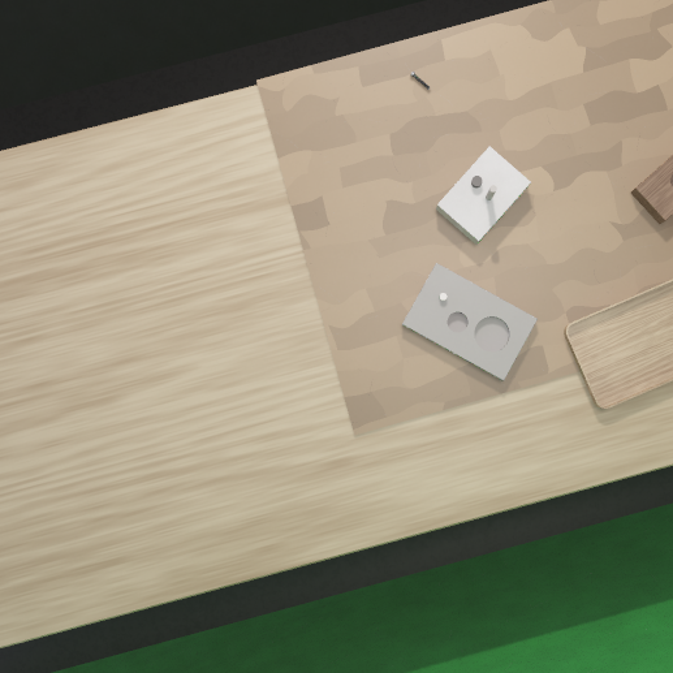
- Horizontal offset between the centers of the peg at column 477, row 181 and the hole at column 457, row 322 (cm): 15
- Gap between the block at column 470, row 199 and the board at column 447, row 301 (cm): 4
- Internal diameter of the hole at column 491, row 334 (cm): 4
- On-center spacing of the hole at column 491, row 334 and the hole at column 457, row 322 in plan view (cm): 4
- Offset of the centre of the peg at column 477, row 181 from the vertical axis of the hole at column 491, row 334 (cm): 16
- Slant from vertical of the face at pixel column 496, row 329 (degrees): 89
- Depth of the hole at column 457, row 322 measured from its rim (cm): 1
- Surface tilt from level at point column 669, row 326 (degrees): 0
